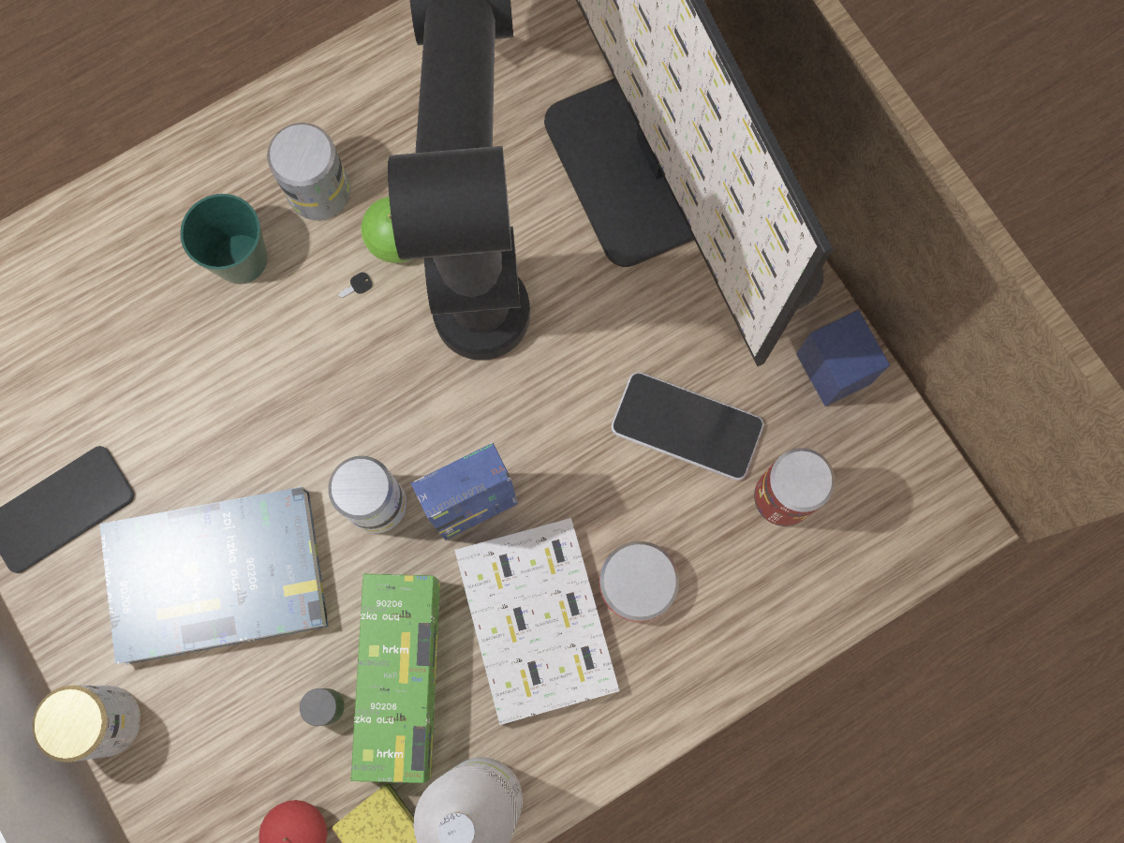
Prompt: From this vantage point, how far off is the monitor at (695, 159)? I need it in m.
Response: 1.24 m

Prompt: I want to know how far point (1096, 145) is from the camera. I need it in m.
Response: 2.32 m

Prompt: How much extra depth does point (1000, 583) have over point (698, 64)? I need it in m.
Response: 1.06 m

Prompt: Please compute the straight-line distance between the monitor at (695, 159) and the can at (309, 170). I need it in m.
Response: 0.42 m

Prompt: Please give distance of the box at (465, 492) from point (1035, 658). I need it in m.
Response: 1.31 m

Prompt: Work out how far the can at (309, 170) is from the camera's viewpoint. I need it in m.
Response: 1.37 m

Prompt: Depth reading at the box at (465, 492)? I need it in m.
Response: 1.23 m

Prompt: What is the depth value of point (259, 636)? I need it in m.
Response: 1.34 m

